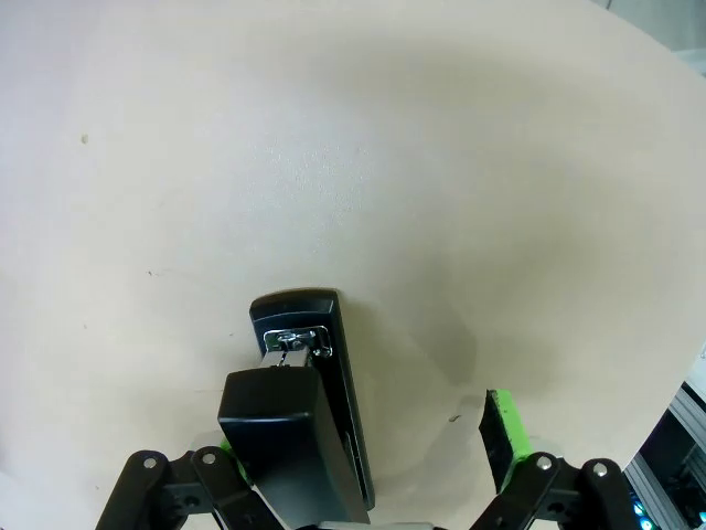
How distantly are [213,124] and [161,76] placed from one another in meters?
0.029

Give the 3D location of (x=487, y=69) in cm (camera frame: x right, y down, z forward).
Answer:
(4.4, -6.8, 11.6)

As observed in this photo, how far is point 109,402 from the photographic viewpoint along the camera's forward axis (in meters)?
0.175

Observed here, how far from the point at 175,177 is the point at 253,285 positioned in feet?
0.164

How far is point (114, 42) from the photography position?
0.383ft

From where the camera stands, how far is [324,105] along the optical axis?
0.406 ft

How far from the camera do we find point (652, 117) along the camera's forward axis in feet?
0.377

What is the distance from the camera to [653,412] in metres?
0.161

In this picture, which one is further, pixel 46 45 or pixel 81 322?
pixel 81 322

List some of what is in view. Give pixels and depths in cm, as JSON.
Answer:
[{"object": "stapler", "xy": [297, 414], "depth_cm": 10.1}]

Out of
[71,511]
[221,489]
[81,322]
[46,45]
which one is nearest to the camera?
[221,489]

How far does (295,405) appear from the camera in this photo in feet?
0.339

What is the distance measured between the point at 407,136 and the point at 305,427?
0.095 metres

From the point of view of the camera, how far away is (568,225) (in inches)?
5.20

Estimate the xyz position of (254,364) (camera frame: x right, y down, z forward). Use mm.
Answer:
(-41, 38, 160)

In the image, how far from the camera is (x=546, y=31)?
0.109 meters

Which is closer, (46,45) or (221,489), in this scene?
(221,489)

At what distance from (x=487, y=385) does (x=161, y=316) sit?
14.0 centimetres
